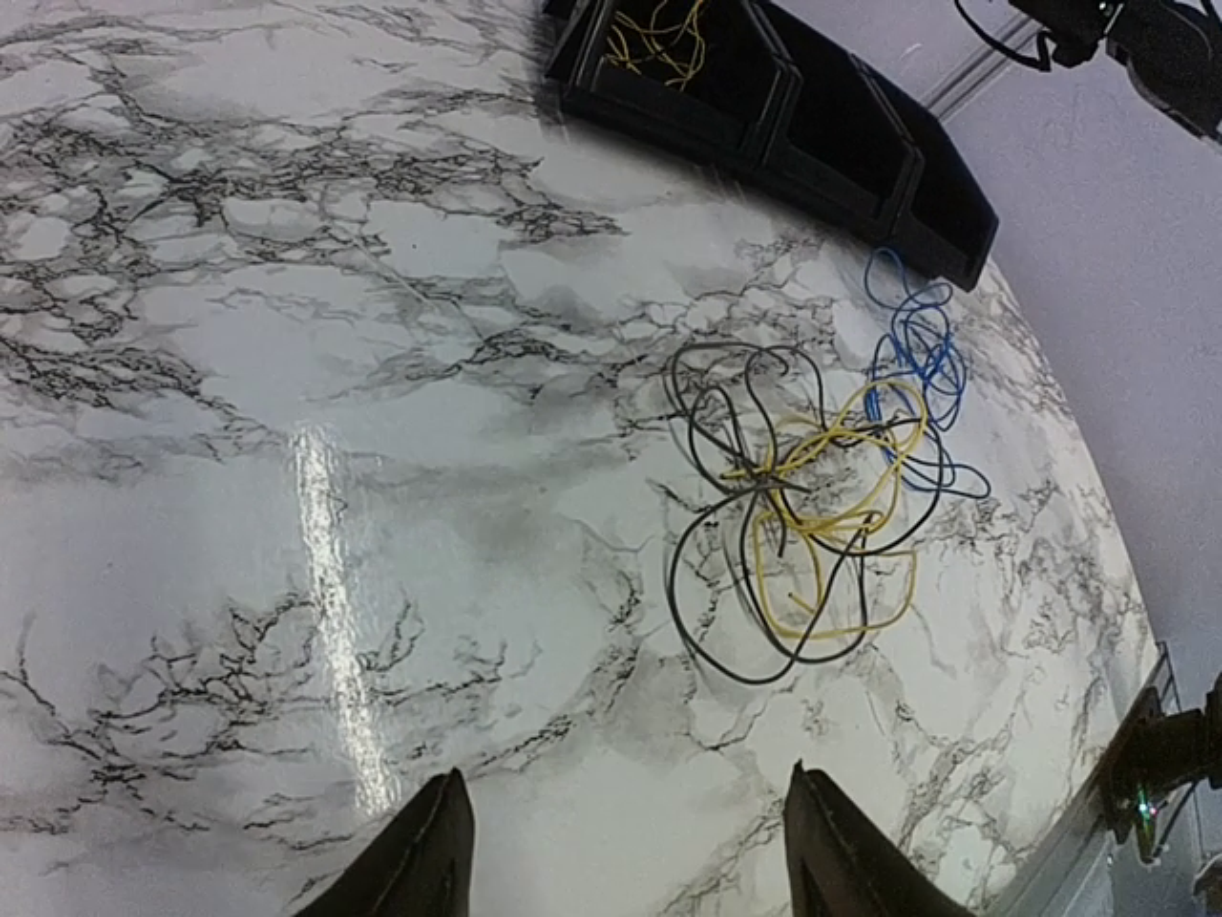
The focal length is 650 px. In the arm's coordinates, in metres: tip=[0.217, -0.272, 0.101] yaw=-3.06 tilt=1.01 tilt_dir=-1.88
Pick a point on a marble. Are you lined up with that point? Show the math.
Marble: at (350, 486)
Spot straight below the gripper: (462, 787)
Offset right in the picture: about -0.041 m
Offset up in the picture: about 0.086 m
Picture right, in the arm's axes = (cos(yaw), sin(yaw)) = (cos(-3.06), sin(-3.06)) = (-0.997, -0.082)
Picture up, in the arm's axes = (-sin(yaw), cos(yaw)) = (0.082, -0.997)
Move = offset right * picture right + offset up * picture up = -0.041 * (-0.997, -0.082) + 0.086 * (0.082, -0.997) = (0.048, -0.082) m
Target = tip + move = (0.217, -0.272) + (0.048, -0.082) = (0.265, -0.354) m
Distance to move = sqrt(0.048^2 + (-0.082)^2) = 0.095 m
Lined up (within 0.02 m)? 0.095 >= 0.02, so no
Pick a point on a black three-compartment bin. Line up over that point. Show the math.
Black three-compartment bin: at (778, 106)
Spot straight below the gripper: (462, 787)
Offset right in the picture: about 0.124 m
Offset up in the picture: about 0.337 m
Picture right, in the arm's axes = (cos(yaw), sin(yaw)) = (cos(-3.06), sin(-3.06)) = (-0.997, -0.082)
Picture up, in the arm's axes = (-sin(yaw), cos(yaw)) = (0.082, -0.997)
Move = offset right * picture right + offset up * picture up = 0.124 * (-0.997, -0.082) + 0.337 * (0.082, -0.997) = (-0.096, -0.346) m
Target = tip + move = (0.217, -0.272) + (-0.096, -0.346) = (0.121, -0.618) m
Distance to move = sqrt((-0.096)^2 + (-0.346)^2) = 0.359 m
Lined up to begin with (within 0.02 m)? 0.359 >= 0.02, so no
